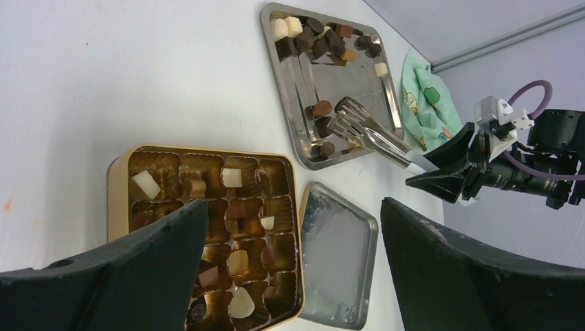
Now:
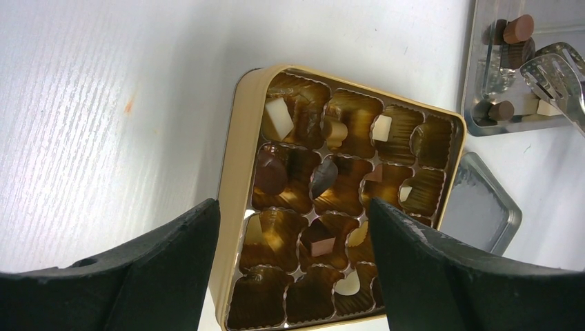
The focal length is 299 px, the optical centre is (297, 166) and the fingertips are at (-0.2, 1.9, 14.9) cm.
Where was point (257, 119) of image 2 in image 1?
[125, 189]
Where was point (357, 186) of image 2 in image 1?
[223, 221]
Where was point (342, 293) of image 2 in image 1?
[239, 316]
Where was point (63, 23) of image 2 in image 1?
out of view
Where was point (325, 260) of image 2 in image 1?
[214, 287]
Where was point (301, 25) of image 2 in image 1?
[153, 120]
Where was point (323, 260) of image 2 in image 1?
[212, 287]
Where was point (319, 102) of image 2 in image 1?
[175, 167]
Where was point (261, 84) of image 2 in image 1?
[122, 163]
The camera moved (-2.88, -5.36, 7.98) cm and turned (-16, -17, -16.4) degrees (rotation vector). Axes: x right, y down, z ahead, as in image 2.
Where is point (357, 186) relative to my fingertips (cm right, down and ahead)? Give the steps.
In image 1: (223, 221)
Lens distortion: small
With the camera's turn undone = (223, 221) rotated by (16, 17, 16.4) degrees = (313, 127)
Shift in y = 127 − 186 = -59 px
Pixels from centre = 127 − 166 = -39 px
Depth = (focal length × move down − pixels from centre × move ahead) ÷ shift = (299 × (-5.36) − (-39) × 7.98) ÷ (-59) = (-1602.64 − (-311.22)) ÷ (-59) = -1291.42 ÷ (-59) = 21.9 cm
Right of the camera = (x − centre x) × depth ÷ focal length = (357 − 297) × 21.9 ÷ 299 = 4.4 cm
Down from the camera = (y − centre y) × depth ÷ focal length = (186 − 166) × 21.9 ÷ 299 = 1.5 cm
From the fingertips = (right, down, depth) − fingertips = (4.4, 1.5, 21.9) − (-0.2, 1.9, 14.9) = (4.6, -0.4, 7.0) cm
Between the fingers? no
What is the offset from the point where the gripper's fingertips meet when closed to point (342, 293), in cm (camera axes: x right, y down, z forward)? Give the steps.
In image 1: (239, 316)
Lens distortion: small
With the camera's turn undone = (239, 316) rotated by (16, 17, 16.4) degrees = (305, 213)
Shift in y = 213 − 293 = -80 px
Pixels from centre = 213 − 166 = 47 px
Depth = (focal length × move down − pixels from centre × move ahead) ÷ shift = (299 × (-5.36) − 47 × 7.98) ÷ (-80) = (-1602.64 − 375.06) ÷ (-80) = -1977.7 ÷ (-80) = 24.7 cm
Right of the camera = (x − centre x) × depth ÷ focal length = (342 − 297) × 24.7 ÷ 299 = 3.7 cm
Down from the camera = (y − centre y) × depth ÷ focal length = (293 − 166) × 24.7 ÷ 299 = 10.5 cm
From the fingertips = (right, down, depth) − fingertips = (3.7, 10.5, 24.7) − (-0.2, 1.9, 14.9) = (3.9, 8.6, 9.8) cm
Between the fingers? no
